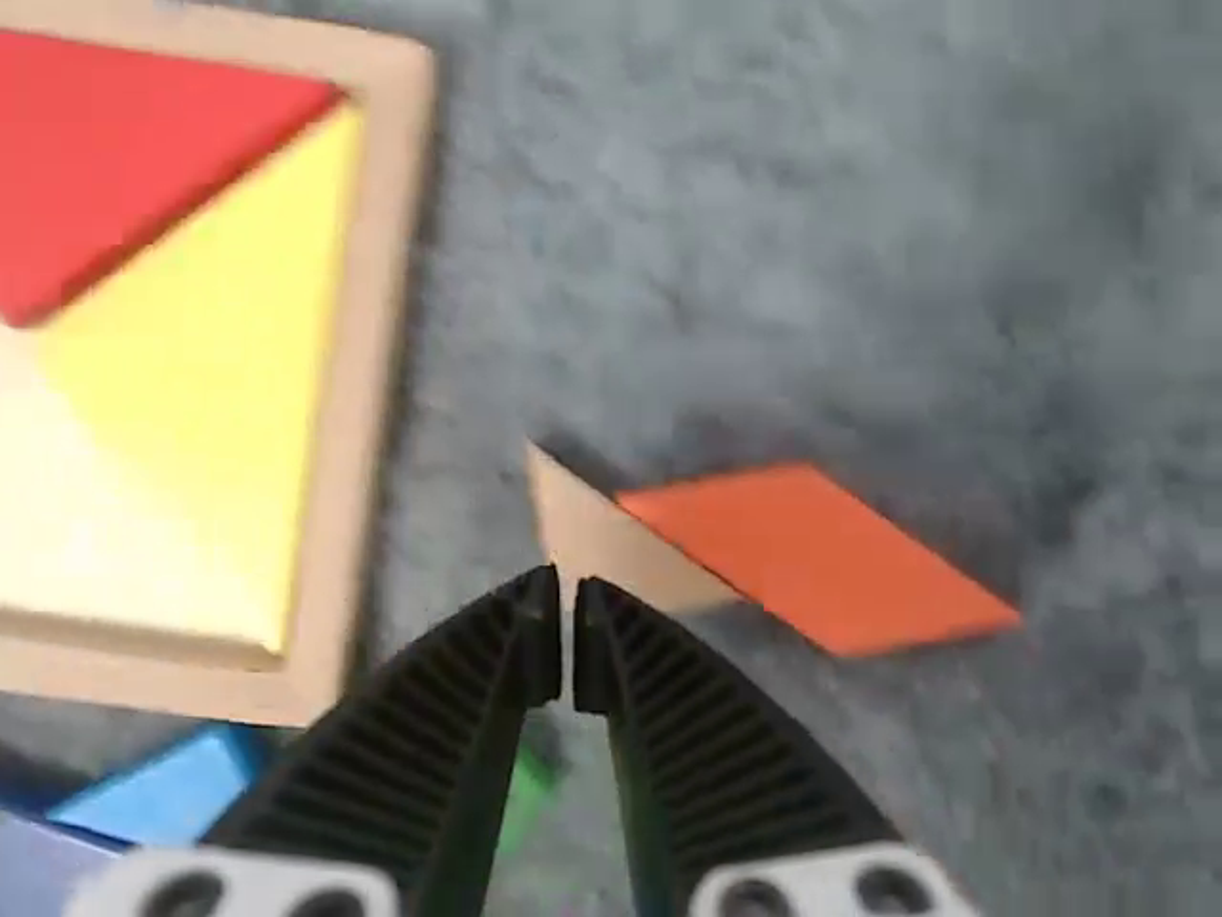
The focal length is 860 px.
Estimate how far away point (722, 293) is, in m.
0.158
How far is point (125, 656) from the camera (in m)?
0.151
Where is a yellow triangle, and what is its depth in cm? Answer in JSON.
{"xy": [188, 362], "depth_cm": 15.4}
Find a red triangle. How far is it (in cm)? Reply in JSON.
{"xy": [121, 142], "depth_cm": 14.3}
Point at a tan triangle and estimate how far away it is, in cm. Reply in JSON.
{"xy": [587, 535], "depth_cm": 15.2}
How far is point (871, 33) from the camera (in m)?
0.155
